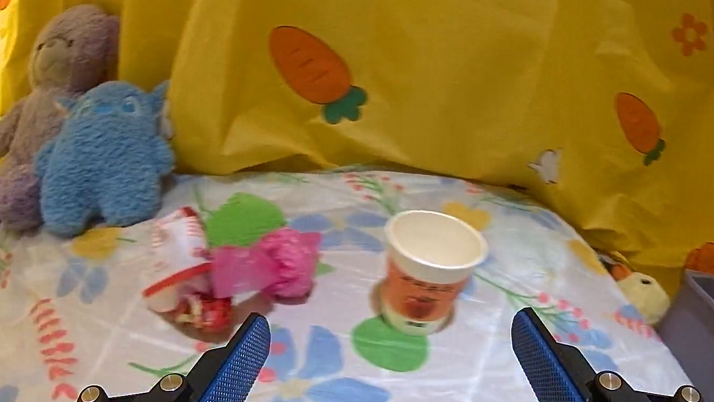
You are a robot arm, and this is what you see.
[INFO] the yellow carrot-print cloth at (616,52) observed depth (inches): 15.2
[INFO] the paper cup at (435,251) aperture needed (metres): 0.059
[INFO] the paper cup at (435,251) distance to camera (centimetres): 22.1
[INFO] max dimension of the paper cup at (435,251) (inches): 3.8
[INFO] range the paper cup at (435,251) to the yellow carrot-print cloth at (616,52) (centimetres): 49.1
